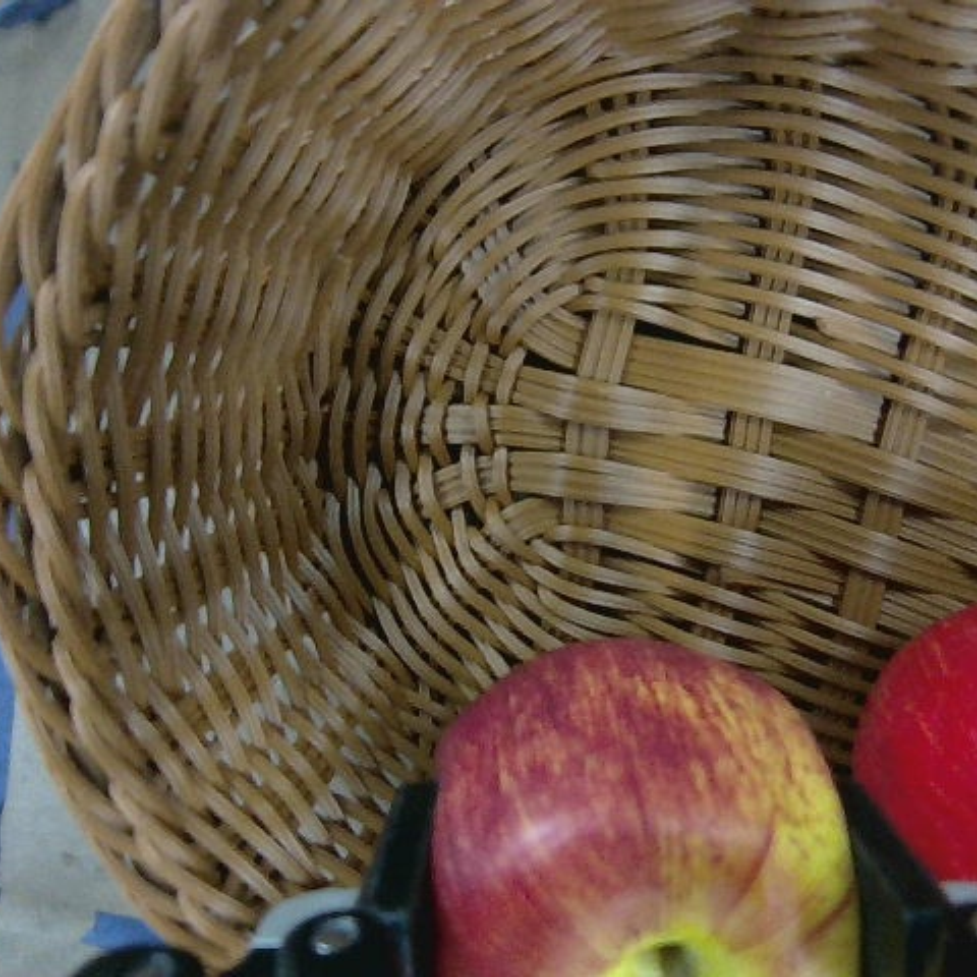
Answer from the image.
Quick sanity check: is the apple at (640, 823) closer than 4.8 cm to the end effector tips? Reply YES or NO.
YES
